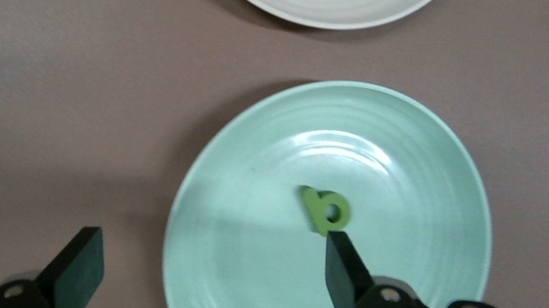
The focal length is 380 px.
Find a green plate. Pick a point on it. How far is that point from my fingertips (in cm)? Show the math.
Where the fingertips would meet: at (215, 248), depth ≈ 16.4 cm
Green plate: at (246, 249), depth ≈ 22.8 cm
Forward = object depth - fingertip depth = 22.8 - 16.4 = 6.4 cm
Right of the fingertips ≈ 1.5 cm
Down from the fingertips ≈ 2.5 cm
Total distance = sqrt(forward^2 + right^2 + down^2) = sqrt(6.4^2 + 1.5^2 + 2.5^2) = 7.0 cm
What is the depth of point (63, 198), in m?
0.217
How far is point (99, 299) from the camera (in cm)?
22.2
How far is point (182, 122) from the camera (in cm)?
22.7
